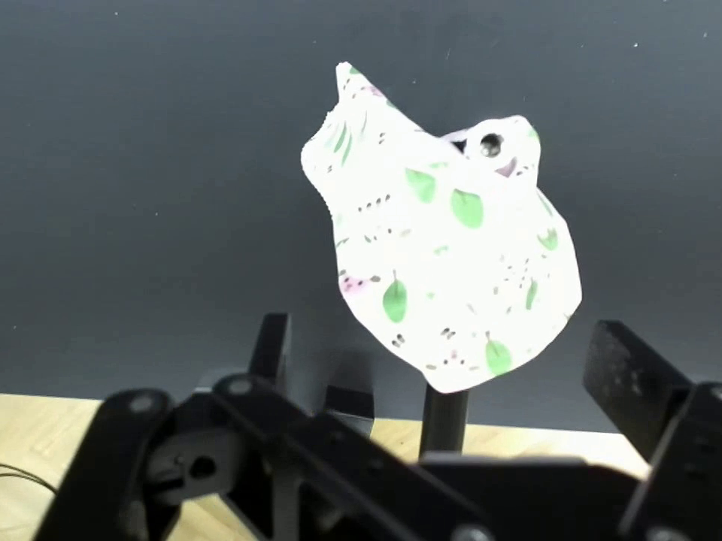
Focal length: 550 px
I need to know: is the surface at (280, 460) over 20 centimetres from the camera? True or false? false
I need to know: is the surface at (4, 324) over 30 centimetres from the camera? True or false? true
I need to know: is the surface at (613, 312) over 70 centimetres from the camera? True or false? false
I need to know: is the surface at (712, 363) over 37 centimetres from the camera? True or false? true
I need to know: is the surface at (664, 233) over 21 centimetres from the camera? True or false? true
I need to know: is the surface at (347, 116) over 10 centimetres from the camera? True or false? true
